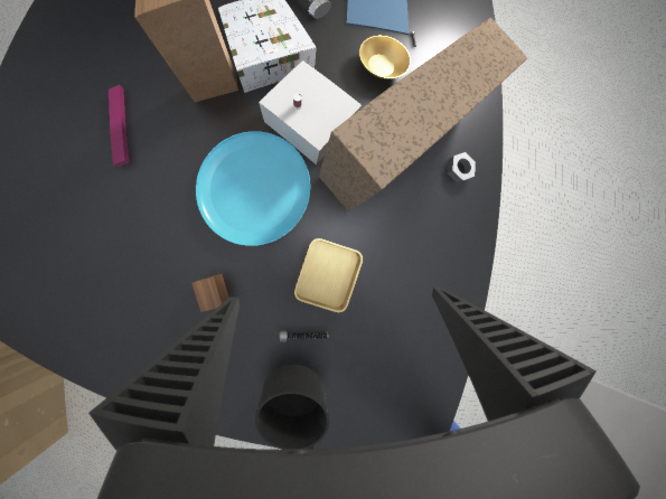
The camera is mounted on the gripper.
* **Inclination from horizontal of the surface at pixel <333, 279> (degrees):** 0
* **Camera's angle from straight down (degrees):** 6
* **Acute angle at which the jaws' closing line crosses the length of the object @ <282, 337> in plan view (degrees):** 1
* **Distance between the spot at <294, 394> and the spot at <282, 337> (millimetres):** 95
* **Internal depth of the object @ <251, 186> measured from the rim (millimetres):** 13
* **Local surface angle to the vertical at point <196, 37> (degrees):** 0
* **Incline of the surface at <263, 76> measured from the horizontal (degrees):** 90
